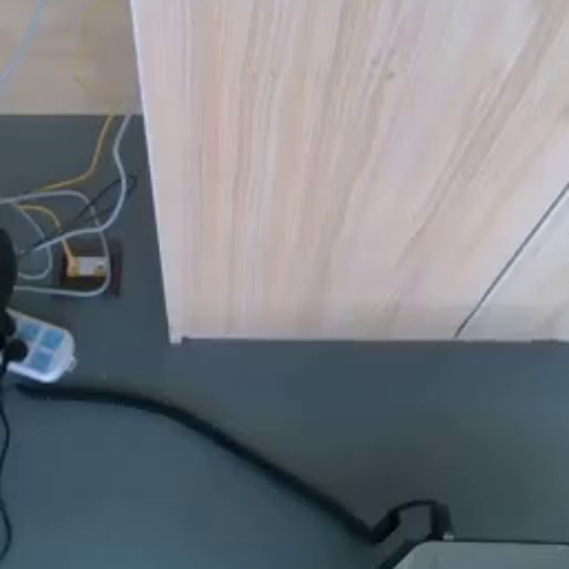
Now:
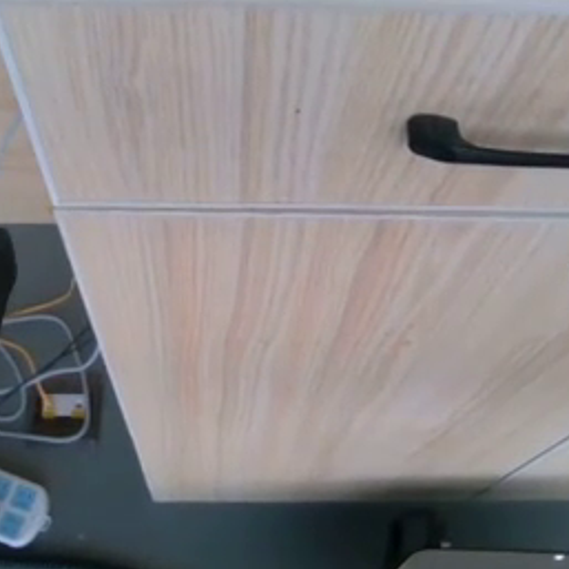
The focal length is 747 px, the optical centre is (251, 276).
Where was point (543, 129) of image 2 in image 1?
out of view
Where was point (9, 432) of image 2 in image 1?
[38, 288]
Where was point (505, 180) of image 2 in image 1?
out of view
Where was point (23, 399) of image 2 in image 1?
[49, 258]
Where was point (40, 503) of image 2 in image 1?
[67, 345]
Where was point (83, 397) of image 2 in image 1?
[103, 259]
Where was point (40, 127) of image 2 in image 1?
out of view
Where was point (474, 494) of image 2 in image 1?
[459, 330]
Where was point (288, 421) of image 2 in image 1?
[292, 201]
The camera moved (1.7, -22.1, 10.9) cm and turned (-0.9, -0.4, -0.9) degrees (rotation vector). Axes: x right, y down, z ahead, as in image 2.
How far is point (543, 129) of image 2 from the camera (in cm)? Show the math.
In image 1: out of view, so can't triangulate
Estimated depth: about 31.5 cm
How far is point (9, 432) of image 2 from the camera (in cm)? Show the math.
In image 1: (38, 288)
Lens distortion: small
With the camera's turn undone = (38, 288) rotated by (0.9, 0.4, 0.9) degrees = (44, 273)
Parallax in y = 273 - 432 = -159 px
Pixels from centre = 273 - 276 = -3 px
Depth = (focal length * move down - pixels from centre * move ahead) / parallax = (747 * (-22.1) - (-3) * 10.9) / (-159) = (-16508.7 - (-32.7)) / (-159) = -16476 / (-159) = 103.6 cm
